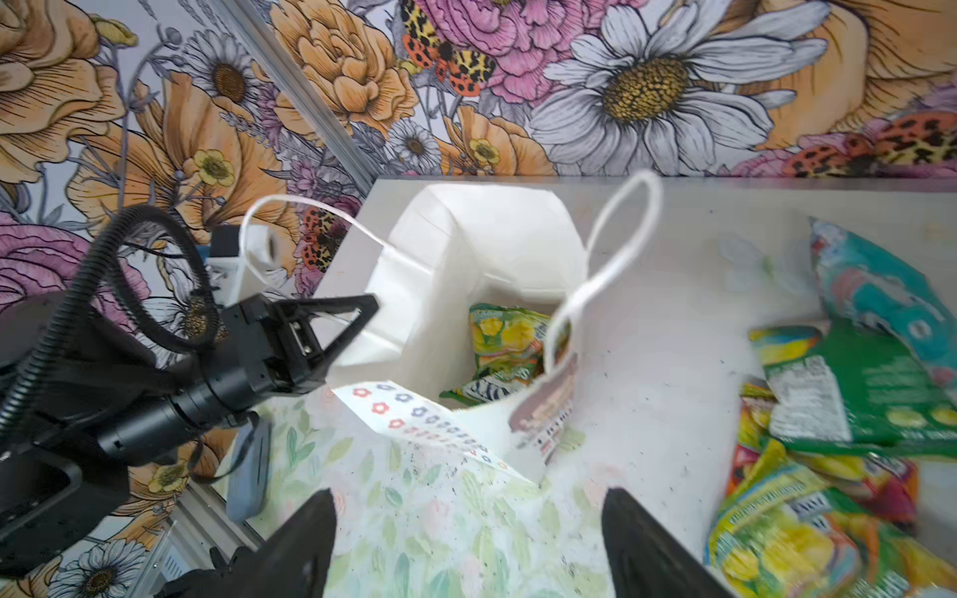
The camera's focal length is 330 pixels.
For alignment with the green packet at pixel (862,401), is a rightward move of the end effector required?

yep

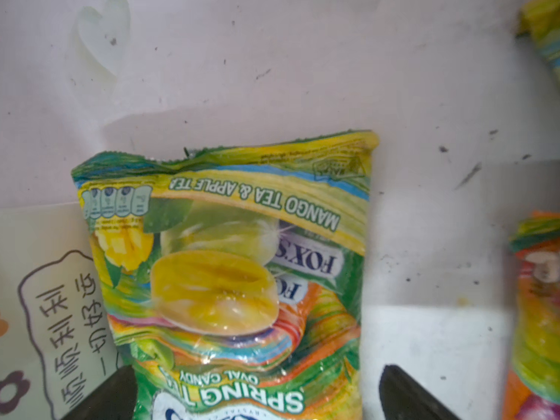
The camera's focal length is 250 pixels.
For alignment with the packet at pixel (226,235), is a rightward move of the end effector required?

nope

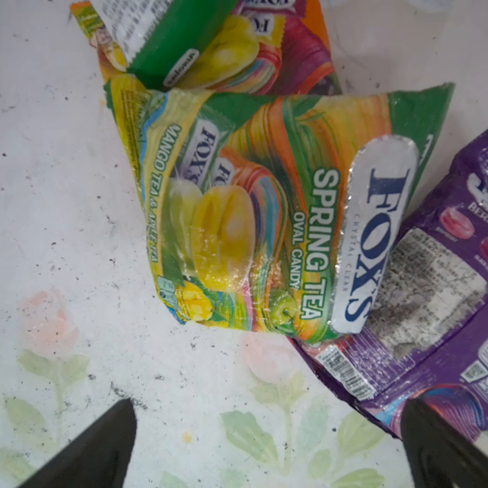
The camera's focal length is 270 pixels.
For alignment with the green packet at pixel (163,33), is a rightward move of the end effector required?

nope

